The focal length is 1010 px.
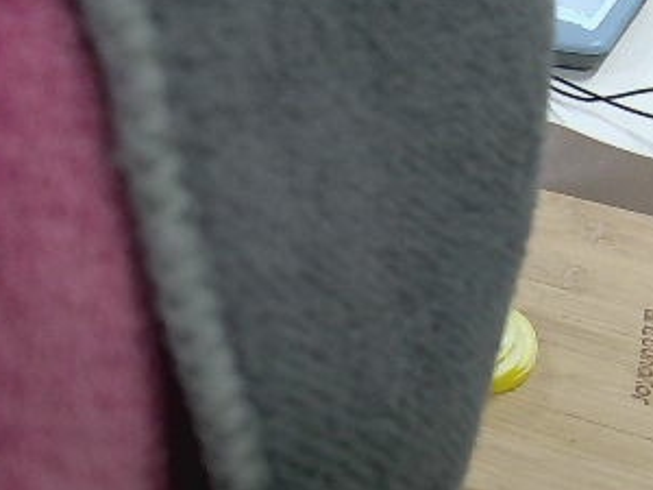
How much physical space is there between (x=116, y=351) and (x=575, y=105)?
88.7cm

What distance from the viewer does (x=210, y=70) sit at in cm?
8.4

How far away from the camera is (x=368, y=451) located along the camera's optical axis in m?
0.098

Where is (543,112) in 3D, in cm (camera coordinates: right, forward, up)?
(2.2, 10.6, 1.4)

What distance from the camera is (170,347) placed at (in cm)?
8.5

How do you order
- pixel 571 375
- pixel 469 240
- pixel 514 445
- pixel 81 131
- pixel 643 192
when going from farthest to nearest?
pixel 643 192, pixel 571 375, pixel 514 445, pixel 469 240, pixel 81 131

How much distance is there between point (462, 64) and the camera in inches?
3.94

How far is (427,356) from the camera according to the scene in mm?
102

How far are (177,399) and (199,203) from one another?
0.059 ft

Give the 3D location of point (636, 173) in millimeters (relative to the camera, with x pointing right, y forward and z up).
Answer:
(203, 681, 47)

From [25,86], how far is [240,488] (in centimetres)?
4.0

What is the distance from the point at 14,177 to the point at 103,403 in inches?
0.79

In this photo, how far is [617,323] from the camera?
0.553 meters

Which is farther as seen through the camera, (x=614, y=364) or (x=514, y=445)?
(x=614, y=364)

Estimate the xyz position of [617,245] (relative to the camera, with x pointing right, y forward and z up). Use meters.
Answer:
(0.169, 0.602, 0.000)

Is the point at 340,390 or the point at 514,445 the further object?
the point at 514,445

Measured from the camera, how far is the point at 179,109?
8.2 cm

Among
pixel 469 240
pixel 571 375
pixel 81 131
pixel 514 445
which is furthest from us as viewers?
pixel 571 375

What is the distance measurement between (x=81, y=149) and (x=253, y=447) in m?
0.031

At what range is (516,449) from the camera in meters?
0.483

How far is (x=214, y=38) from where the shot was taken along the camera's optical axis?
0.276ft
